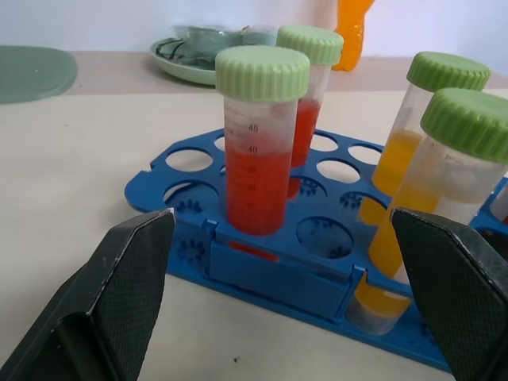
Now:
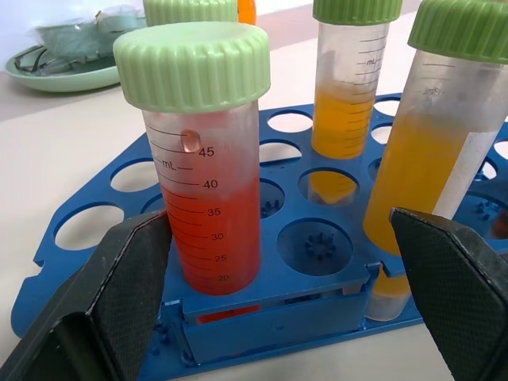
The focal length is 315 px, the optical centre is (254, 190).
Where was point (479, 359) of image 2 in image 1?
on the gripper
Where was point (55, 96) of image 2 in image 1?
[184, 83]
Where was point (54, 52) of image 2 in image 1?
[194, 48]
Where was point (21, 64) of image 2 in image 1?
[161, 51]
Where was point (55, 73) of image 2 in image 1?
[186, 64]
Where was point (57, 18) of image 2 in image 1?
[197, 20]
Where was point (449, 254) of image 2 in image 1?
on the gripper
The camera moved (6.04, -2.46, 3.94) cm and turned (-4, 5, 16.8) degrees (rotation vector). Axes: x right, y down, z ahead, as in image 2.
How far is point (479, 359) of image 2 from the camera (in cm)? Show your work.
In image 1: it moves with the camera, so can't triangulate
Estimated depth ≈ 6.1 cm
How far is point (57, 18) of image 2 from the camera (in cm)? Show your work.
In image 1: (197, 20)
Lens distortion: small
With the camera's turn undone = (197, 20) rotated by (4, -5, -16.8) degrees = (112, 16)
Shift in x = 112 − 57 = 55 px
Pixels from centre = 112 − 254 = -142 px
Depth = (focal length × move right − pixels from centre × move ahead) / shift = (315 × 6.04 − (-142) × 3.94) / 55 = (1902.6 − (-559.48)) / 55 = 2462.08 / 55 = 44.8 cm
